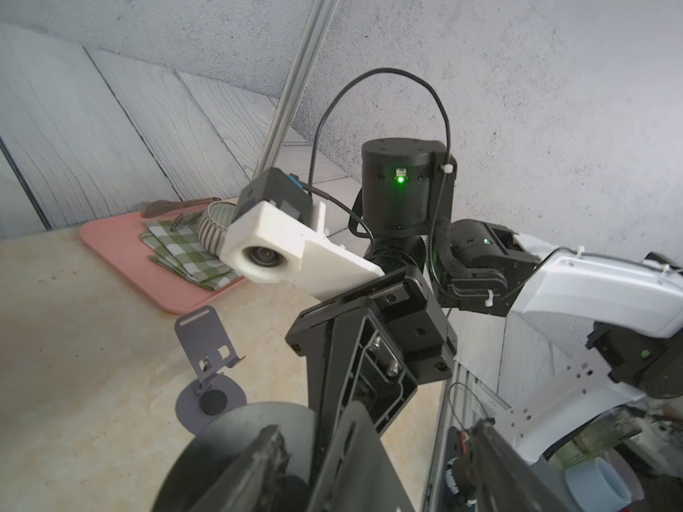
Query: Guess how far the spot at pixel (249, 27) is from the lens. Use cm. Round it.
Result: 58
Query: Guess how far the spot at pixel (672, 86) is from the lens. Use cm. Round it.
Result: 43
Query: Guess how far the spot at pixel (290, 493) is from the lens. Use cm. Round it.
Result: 9
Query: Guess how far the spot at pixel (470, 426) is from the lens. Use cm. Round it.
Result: 60
